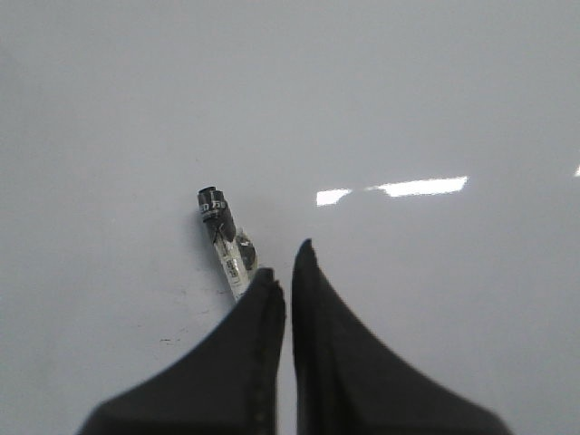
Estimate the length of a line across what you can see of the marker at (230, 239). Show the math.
True span ≈ 2.9 cm
Edges: (213, 247), (245, 233)
Apparent span = √((245 − 213)² + (247 − 233)²) = 35 px
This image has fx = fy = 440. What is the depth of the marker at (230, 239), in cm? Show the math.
Depth = focal length × true span / apparent span = 440 × 2.9 / 35 = 36.5 cm
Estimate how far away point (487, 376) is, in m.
0.35
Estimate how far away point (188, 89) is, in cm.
35.9
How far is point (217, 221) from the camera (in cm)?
33.5
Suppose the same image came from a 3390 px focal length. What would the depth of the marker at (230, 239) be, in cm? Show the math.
Depth = focal length × true span / apparent span = 3390 × 2.9 / 35 = 280.9 cm
